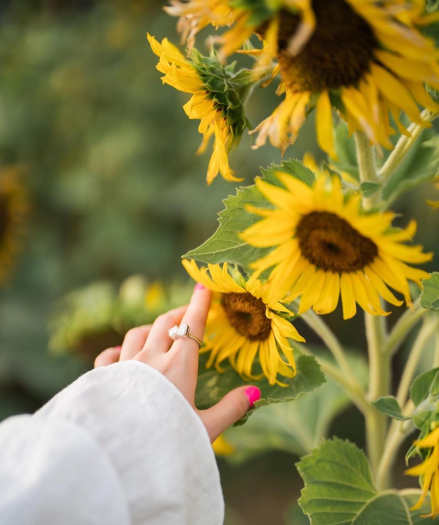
what length is the gold ring
A rough figure will do. Say it as you would aloud.
Two centimetres

